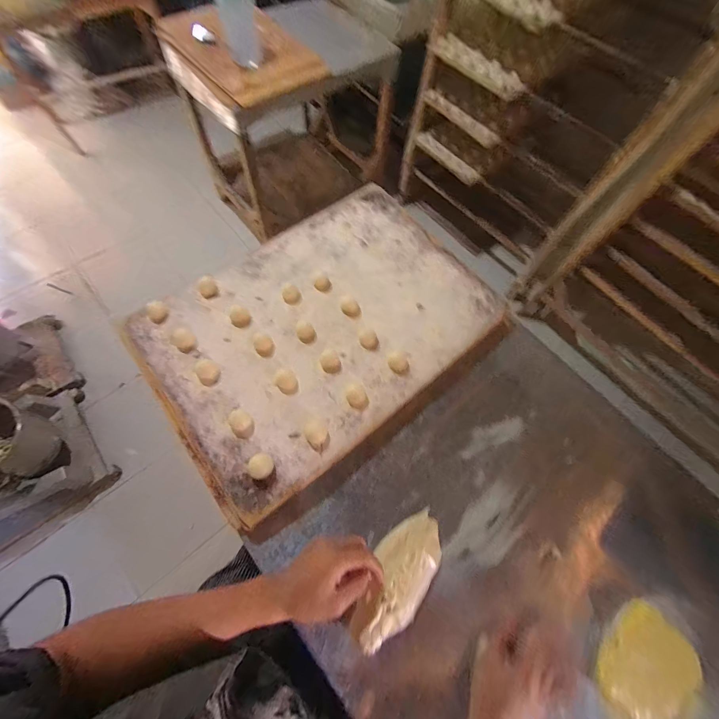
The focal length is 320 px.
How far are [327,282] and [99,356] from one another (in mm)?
1508

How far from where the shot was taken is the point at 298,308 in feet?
1.934

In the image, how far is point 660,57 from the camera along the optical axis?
0.880 meters

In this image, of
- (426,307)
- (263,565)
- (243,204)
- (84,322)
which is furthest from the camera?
(243,204)

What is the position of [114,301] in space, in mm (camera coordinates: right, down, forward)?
(-1282, -301, 1649)

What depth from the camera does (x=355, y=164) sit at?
2.140 meters

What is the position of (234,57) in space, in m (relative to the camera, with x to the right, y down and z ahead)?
(-0.461, -1.115, 1.164)

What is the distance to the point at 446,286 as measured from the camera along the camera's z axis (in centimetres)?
62.5

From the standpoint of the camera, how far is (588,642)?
43.2cm

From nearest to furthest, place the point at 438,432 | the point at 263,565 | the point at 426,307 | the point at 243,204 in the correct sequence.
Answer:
the point at 263,565, the point at 438,432, the point at 426,307, the point at 243,204

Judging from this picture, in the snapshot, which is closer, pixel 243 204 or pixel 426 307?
pixel 426 307

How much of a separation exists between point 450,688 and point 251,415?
46.0 centimetres

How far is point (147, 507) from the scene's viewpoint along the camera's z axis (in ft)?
4.217

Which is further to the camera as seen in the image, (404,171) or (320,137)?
(320,137)

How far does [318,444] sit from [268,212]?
5.713ft

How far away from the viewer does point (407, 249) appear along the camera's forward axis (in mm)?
659

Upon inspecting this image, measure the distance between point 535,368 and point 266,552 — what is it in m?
0.573

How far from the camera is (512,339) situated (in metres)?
0.640

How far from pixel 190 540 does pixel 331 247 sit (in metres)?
1.258

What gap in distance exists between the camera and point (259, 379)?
532 mm

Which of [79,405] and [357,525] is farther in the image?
[79,405]

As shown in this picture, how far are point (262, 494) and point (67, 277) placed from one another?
1.925 metres

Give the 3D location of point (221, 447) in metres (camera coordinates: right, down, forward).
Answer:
(-0.213, 0.136, 0.489)
